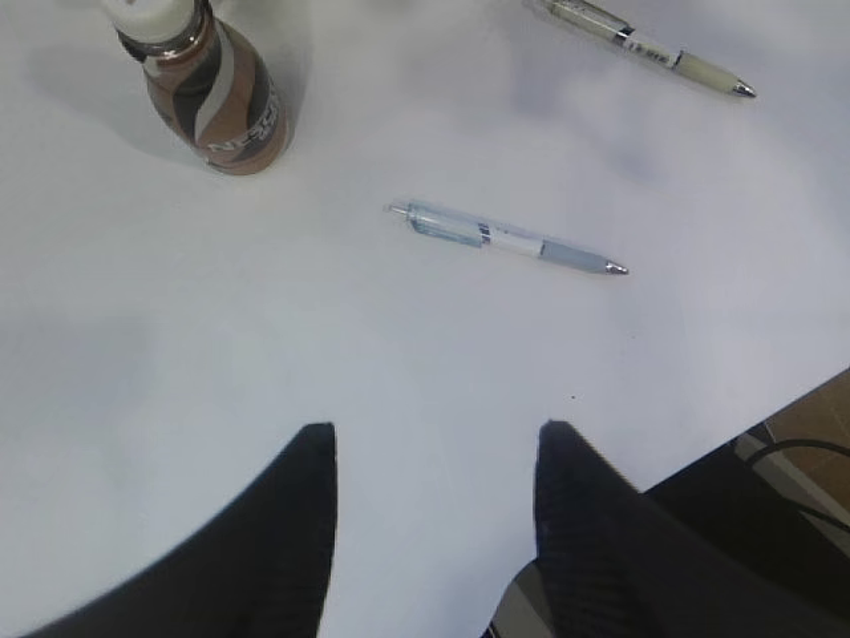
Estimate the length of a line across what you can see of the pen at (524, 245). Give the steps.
Real size: about 15.2 cm
Edge pixels: (386, 208), (627, 273)
Size in pixels = sqrt((627 - 386)^2 + (273 - 208)^2) = 250 px
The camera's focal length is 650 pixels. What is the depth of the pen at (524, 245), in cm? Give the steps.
Depth = focal length * real size / size in pixels = 650 * 15.2 / 250 = 39.5 cm
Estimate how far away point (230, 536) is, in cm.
8.1
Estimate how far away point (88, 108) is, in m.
0.389
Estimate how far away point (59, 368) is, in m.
0.376
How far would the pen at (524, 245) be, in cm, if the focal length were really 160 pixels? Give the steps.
Depth = focal length * real size / size in pixels = 160 * 15.2 / 250 = 9.7 cm
